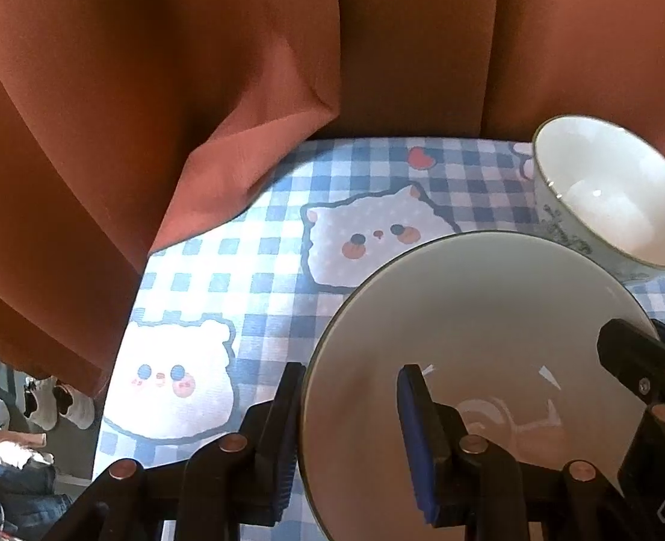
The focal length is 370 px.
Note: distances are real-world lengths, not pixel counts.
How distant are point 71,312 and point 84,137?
315 millimetres

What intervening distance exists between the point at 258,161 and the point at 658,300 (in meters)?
0.296

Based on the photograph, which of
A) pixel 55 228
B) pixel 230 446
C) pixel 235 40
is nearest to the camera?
pixel 230 446

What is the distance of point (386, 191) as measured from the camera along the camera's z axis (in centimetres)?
25.9

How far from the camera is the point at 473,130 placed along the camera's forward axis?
277mm

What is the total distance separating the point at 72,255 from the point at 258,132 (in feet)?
0.844

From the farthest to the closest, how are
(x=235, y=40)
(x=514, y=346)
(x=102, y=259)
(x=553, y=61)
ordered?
(x=102, y=259) → (x=235, y=40) → (x=553, y=61) → (x=514, y=346)

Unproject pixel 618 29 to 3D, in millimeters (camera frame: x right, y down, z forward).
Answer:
(204, -177, 164)

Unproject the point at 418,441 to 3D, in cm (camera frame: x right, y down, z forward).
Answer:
(2.0, 4.0, 7.8)

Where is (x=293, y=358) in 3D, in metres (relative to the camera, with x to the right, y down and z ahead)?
(-0.021, 0.048, 0.199)

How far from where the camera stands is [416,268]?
0.126m

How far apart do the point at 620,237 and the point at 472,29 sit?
16.8cm

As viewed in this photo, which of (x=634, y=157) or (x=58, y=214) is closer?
(x=634, y=157)

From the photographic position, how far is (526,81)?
0.228 metres

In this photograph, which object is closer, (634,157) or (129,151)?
(634,157)

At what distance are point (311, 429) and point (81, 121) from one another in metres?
0.265

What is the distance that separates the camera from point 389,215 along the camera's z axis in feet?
0.810

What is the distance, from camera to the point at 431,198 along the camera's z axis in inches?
9.93

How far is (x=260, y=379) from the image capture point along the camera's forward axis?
0.637ft

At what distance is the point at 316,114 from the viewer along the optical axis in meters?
0.212

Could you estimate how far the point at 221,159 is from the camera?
24.0 cm

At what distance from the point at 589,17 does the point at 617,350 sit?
23.1 cm

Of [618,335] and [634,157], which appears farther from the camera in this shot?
[634,157]
